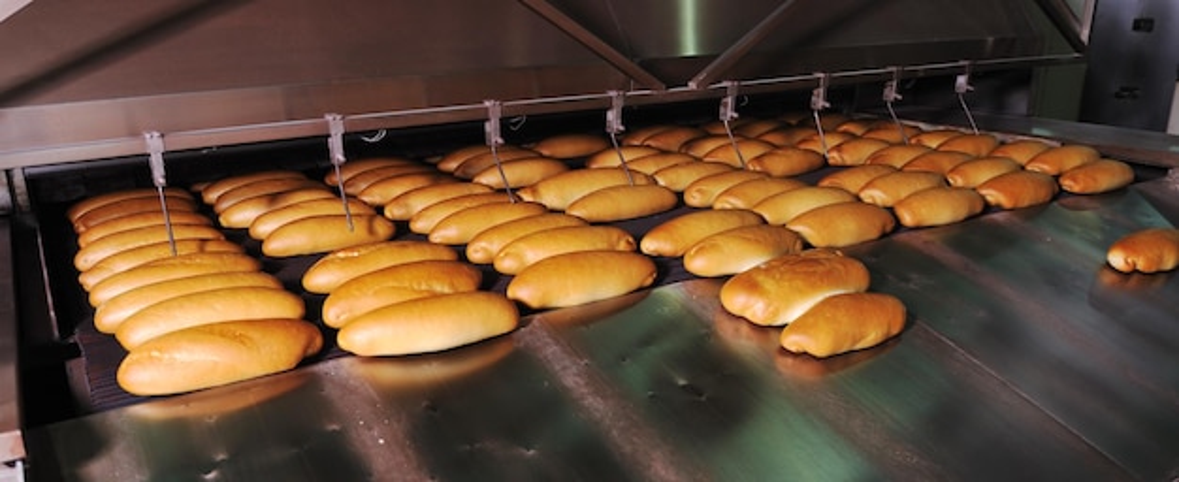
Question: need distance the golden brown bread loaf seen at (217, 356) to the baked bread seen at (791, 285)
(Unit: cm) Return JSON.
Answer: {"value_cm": 80}

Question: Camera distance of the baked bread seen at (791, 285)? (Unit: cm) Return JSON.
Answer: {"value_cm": 154}

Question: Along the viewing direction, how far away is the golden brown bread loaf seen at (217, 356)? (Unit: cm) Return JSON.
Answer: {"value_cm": 133}

